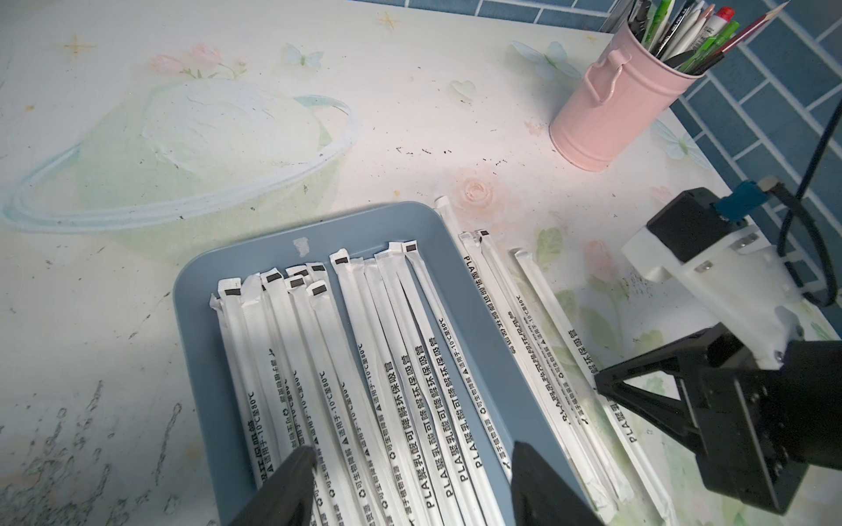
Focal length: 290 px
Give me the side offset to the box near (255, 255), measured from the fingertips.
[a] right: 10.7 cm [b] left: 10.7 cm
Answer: [b] left: 10.7 cm
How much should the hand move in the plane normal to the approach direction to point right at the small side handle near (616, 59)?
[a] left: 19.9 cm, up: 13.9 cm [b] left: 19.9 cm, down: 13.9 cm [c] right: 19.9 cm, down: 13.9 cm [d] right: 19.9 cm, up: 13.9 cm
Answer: [d] right: 19.9 cm, up: 13.9 cm
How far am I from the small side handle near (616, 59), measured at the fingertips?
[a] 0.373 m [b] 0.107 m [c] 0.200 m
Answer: [a] 0.373 m
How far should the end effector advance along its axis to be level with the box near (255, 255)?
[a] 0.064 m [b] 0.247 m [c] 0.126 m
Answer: [c] 0.126 m
